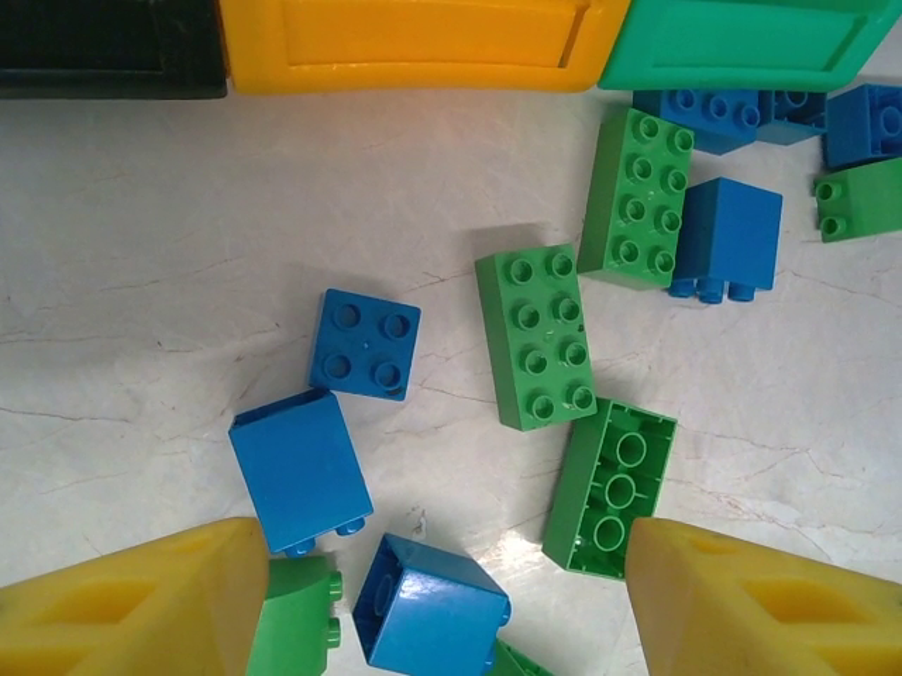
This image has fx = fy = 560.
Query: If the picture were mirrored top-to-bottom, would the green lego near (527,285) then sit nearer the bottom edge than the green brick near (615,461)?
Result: Yes.
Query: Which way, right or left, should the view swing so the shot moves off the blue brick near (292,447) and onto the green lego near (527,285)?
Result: Right.
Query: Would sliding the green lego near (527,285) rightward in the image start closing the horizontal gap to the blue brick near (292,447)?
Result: No.
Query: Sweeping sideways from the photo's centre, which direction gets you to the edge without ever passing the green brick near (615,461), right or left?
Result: Left.
